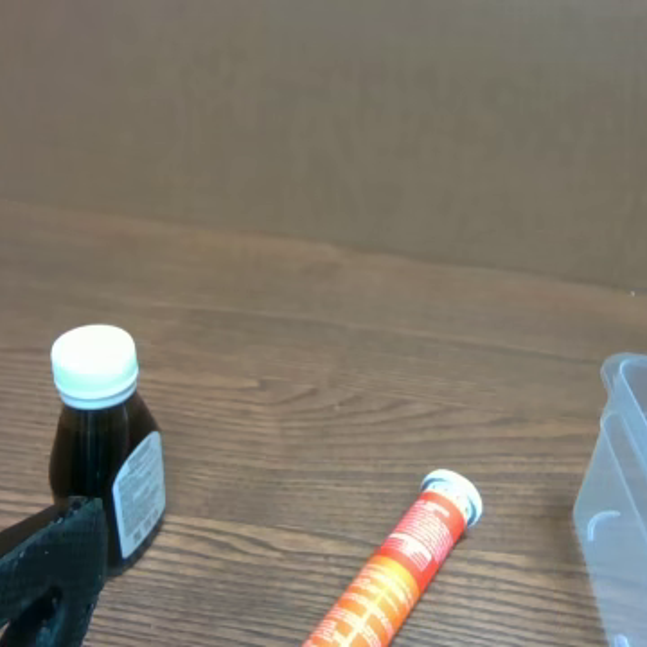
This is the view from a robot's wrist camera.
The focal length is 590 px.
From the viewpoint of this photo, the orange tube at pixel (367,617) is 22.8 centimeters away.
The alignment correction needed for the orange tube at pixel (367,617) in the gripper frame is 0.6 centimeters left and 13.1 centimeters down.
